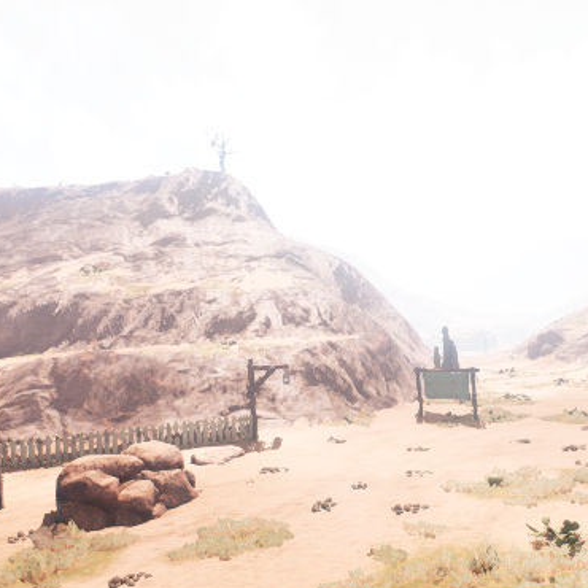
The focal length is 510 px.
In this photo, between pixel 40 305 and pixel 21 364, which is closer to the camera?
pixel 21 364

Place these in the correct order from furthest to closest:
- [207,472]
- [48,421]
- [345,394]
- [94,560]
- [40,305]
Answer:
[40,305]
[345,394]
[48,421]
[207,472]
[94,560]

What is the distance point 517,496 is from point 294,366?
14.0 m

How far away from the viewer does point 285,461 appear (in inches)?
621

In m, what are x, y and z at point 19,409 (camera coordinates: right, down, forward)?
(-10.48, 4.64, 21.54)

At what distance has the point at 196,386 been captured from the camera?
72.1ft

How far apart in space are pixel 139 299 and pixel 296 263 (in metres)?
13.0

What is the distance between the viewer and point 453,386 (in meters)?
20.6

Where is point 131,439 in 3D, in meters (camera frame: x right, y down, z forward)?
(-5.54, 5.19, 18.61)

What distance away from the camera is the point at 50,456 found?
59.5 feet

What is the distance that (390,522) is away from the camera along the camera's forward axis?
9.70m

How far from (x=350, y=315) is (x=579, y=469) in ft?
61.7

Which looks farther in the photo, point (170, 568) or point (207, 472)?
point (207, 472)

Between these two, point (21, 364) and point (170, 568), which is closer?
point (170, 568)

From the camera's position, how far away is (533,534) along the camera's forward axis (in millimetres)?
7790

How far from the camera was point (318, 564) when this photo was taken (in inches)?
322

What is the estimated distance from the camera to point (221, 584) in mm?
7951

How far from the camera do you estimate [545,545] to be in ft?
25.4

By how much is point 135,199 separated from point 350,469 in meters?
42.2

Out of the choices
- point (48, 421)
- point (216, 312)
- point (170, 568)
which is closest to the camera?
point (170, 568)

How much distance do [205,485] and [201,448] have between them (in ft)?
14.7

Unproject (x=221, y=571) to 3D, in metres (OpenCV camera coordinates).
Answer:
(-1.14, 4.59, 8.34)

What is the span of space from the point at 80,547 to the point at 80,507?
4.92ft
